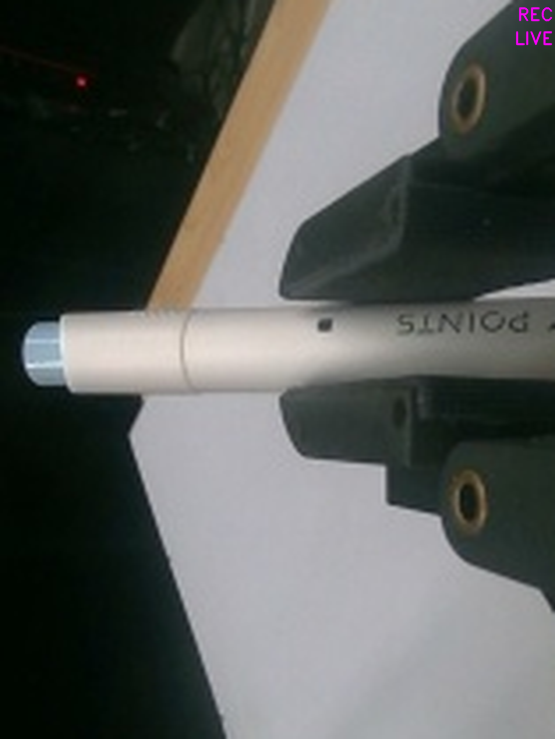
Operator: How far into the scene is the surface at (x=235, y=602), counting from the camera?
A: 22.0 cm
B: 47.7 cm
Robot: B
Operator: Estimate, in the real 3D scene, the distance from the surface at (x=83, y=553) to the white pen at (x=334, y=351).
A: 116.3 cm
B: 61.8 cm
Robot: A
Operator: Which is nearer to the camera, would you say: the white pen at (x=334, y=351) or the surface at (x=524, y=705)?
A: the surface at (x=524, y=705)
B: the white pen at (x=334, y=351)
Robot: B
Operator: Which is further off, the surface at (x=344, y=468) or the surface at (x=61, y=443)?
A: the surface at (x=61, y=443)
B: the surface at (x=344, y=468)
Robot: A
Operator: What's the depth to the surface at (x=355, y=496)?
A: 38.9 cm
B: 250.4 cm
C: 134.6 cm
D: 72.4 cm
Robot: A
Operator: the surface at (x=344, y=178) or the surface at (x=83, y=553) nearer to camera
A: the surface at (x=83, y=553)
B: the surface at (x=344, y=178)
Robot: B
